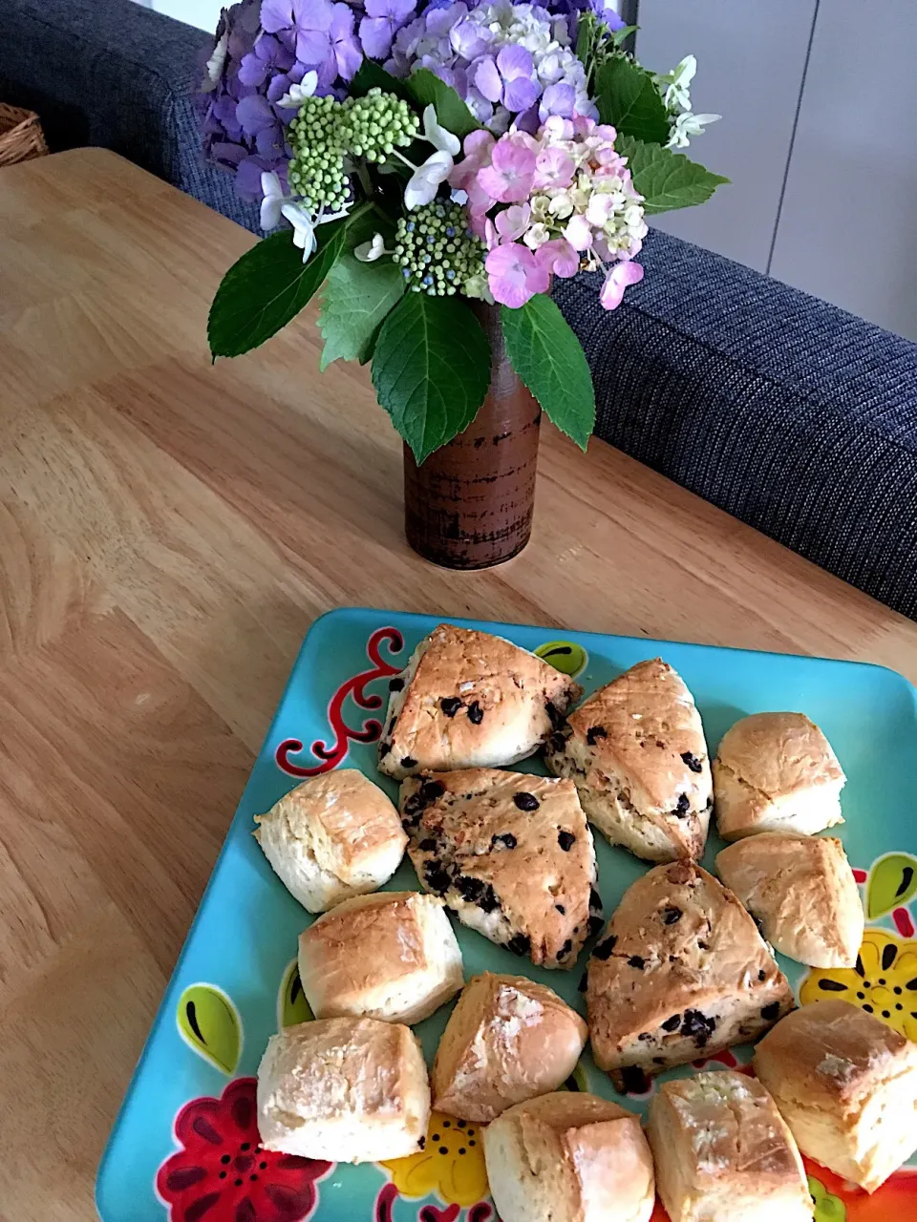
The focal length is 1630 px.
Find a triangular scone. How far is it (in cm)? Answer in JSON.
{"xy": [677, 977], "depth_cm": 64.6}
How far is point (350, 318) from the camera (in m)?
0.696
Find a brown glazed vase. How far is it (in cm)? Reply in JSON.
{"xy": [479, 474], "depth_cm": 81.3}
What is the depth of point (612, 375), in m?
0.946
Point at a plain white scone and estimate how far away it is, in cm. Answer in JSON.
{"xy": [344, 1091], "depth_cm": 61.5}
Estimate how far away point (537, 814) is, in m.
0.700
